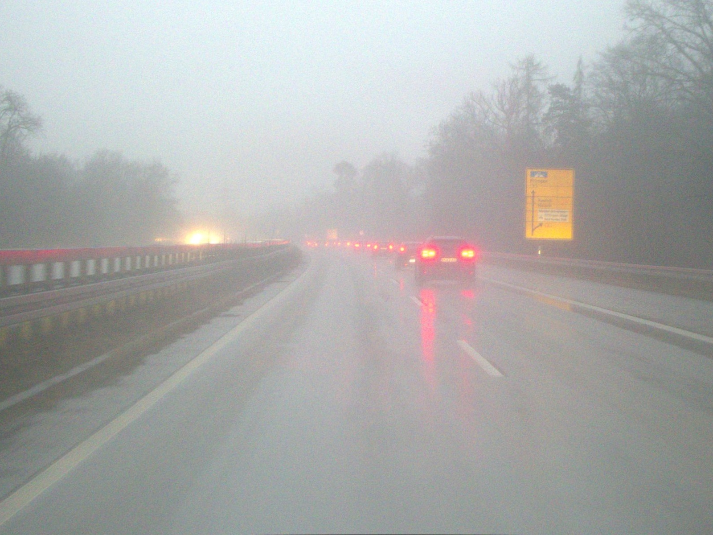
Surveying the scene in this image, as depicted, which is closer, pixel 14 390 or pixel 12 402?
pixel 12 402

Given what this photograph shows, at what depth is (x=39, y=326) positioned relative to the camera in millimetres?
19684

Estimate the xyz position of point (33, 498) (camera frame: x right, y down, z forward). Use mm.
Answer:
(-1882, 1339, 8941)

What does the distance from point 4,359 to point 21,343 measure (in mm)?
1569

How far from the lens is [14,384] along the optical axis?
14326 mm

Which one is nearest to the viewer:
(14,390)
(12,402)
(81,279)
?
(12,402)

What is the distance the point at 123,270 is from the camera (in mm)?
26117

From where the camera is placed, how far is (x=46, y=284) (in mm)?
19460

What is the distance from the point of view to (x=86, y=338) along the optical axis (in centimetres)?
2032

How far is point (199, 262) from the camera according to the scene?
38271 millimetres

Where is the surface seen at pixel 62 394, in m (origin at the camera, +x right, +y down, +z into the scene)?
(-2.73, 1.17, 14.21)

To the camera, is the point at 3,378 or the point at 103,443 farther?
the point at 3,378

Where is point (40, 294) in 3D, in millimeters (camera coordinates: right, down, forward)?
(-4013, 342, 19462)

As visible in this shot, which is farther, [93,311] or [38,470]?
[93,311]

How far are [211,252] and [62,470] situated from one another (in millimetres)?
31516

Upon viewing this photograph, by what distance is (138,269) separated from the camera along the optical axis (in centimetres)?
2746

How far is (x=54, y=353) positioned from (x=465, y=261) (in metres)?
31.2

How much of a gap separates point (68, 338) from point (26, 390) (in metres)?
5.94

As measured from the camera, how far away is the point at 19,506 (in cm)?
863

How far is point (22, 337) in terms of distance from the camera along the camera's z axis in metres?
18.1

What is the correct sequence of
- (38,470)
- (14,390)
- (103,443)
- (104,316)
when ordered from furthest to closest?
(104,316)
(14,390)
(103,443)
(38,470)

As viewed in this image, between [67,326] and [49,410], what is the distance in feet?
24.9

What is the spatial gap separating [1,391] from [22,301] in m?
4.76
